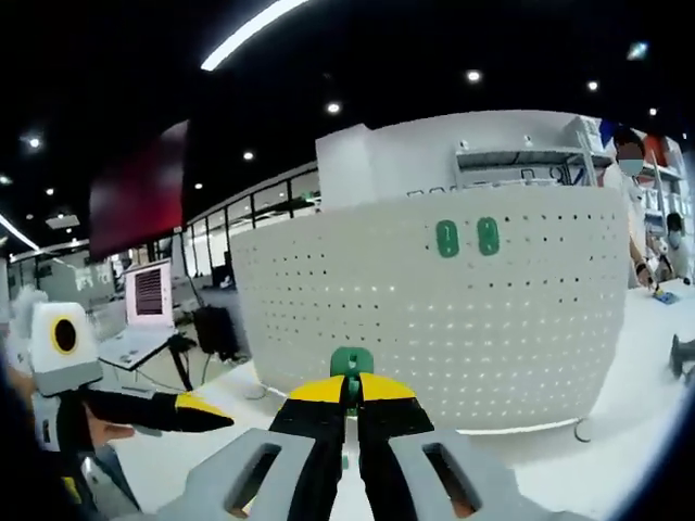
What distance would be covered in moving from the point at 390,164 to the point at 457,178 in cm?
106.5

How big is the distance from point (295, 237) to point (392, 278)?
169 mm

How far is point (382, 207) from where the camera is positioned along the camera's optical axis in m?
0.288

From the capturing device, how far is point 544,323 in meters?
0.210

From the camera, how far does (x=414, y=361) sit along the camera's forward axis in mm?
300

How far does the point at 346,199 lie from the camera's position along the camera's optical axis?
267.0cm

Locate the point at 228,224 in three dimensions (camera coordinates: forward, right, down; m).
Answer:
(4.861, -2.928, -1.066)

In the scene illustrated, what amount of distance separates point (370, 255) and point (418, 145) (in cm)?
267.7

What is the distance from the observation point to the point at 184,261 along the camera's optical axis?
5051 mm

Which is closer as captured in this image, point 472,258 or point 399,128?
point 472,258

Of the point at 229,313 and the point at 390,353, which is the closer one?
the point at 390,353

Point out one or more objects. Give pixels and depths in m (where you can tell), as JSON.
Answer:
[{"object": "person", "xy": [632, 206]}, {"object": "mounting plate", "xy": [455, 326], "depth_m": 0.268}, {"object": "green hook assembly", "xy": [351, 364], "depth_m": 0.122}, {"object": "monitor", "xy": [149, 293]}]

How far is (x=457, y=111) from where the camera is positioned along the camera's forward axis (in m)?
2.070

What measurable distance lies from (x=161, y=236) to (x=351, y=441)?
2.276ft

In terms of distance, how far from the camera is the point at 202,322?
2.184 metres

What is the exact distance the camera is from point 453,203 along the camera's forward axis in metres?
0.247

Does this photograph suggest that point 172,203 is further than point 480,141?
No

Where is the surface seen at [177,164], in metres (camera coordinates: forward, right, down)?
(0.464, -0.495, -0.298)
